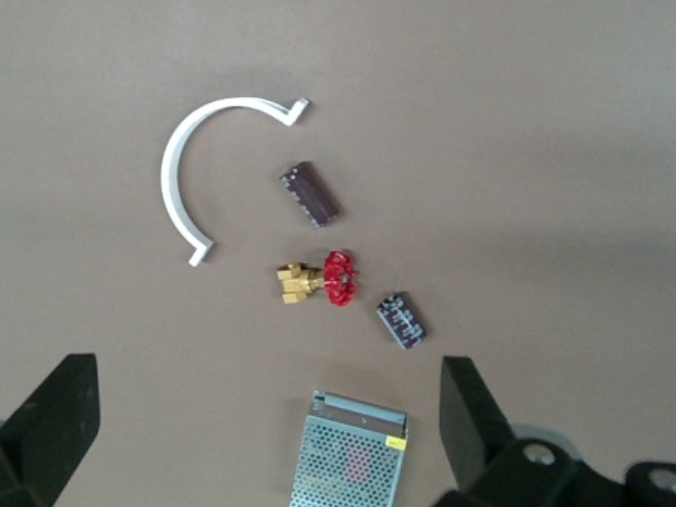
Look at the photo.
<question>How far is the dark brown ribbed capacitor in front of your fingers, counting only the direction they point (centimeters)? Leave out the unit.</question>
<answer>39.2</answer>
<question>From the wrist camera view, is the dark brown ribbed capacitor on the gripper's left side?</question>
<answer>No.</answer>
